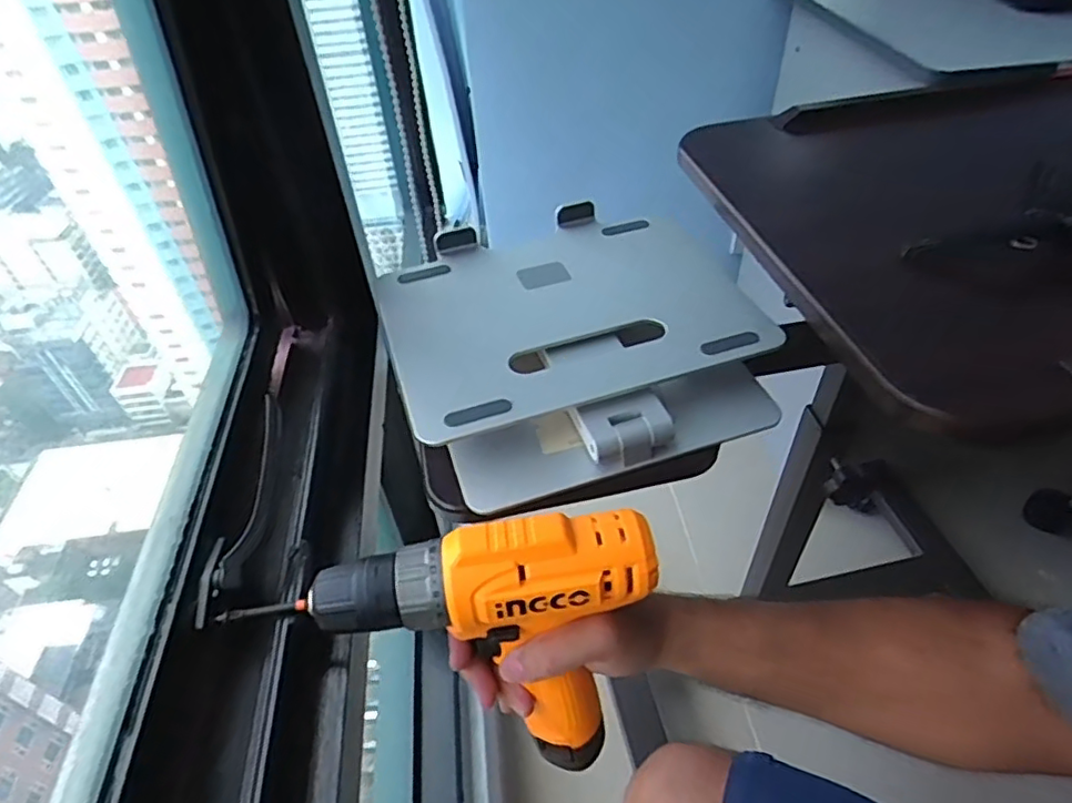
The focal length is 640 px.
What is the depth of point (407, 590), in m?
0.347
